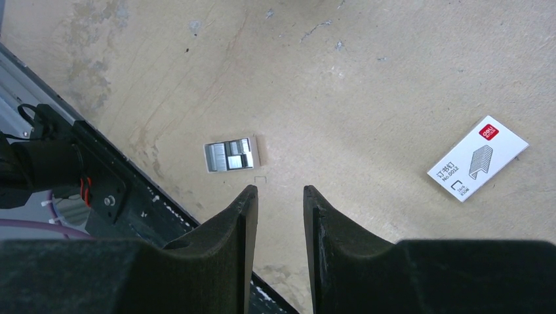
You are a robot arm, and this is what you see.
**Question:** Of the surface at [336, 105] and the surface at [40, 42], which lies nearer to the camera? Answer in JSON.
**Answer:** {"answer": "surface at [336, 105]"}

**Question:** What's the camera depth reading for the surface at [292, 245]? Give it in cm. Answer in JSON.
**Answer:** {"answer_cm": 28}

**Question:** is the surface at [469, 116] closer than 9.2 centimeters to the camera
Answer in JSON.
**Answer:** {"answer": false}

